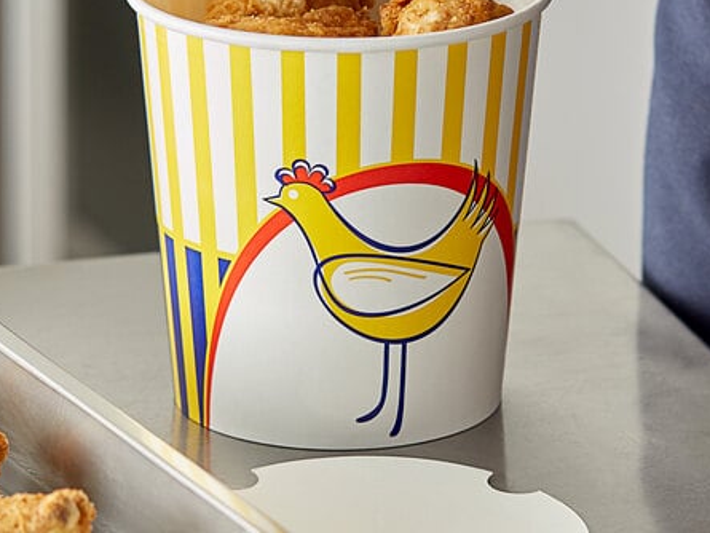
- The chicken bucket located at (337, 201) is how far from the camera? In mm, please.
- 1143mm
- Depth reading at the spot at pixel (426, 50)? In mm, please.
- 1123mm
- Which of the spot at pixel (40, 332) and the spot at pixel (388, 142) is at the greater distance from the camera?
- the spot at pixel (40, 332)
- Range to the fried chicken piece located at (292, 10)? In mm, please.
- 1185mm
